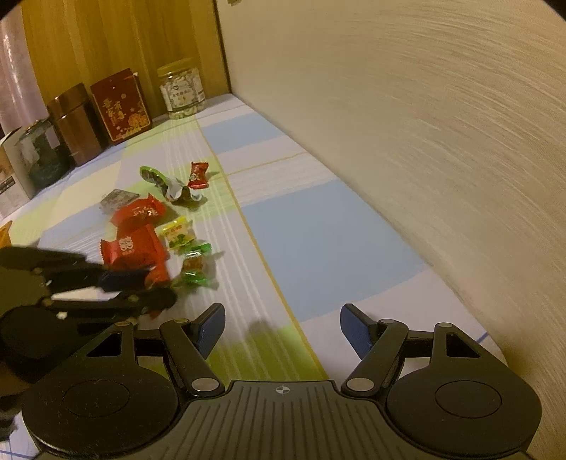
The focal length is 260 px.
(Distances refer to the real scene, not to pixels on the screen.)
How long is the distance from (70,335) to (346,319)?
5.73 inches

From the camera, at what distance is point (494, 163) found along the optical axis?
11.2 cm

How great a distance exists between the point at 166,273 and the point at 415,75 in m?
0.261

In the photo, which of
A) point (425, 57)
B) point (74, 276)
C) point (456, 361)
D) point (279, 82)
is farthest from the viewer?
point (279, 82)

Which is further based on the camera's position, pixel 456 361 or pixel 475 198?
pixel 475 198

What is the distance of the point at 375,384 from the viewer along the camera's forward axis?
2.26 inches

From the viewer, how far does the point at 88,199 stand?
1.200 ft

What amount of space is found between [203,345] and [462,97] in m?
0.192

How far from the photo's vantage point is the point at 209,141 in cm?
42.6

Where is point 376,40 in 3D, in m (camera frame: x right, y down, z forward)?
(0.075, -0.160, 0.150)

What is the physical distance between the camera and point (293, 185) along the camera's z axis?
0.985 ft

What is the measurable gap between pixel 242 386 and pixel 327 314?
13.9cm

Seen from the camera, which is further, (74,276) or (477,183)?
(74,276)

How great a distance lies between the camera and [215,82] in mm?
604

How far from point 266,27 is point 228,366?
43.4 cm

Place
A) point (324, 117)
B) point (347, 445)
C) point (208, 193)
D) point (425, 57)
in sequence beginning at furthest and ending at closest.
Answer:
1. point (208, 193)
2. point (324, 117)
3. point (425, 57)
4. point (347, 445)

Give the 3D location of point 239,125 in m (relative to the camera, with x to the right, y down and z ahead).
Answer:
(-0.075, -0.223, 0.451)

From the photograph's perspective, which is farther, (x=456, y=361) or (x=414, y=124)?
(x=414, y=124)

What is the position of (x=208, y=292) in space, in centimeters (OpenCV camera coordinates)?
(-6.0, 3.9, 21.4)

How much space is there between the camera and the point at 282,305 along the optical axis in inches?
7.81

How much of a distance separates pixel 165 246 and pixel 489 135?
11.44 inches

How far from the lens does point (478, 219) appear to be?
0.141 m

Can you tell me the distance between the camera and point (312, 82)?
0.268 meters
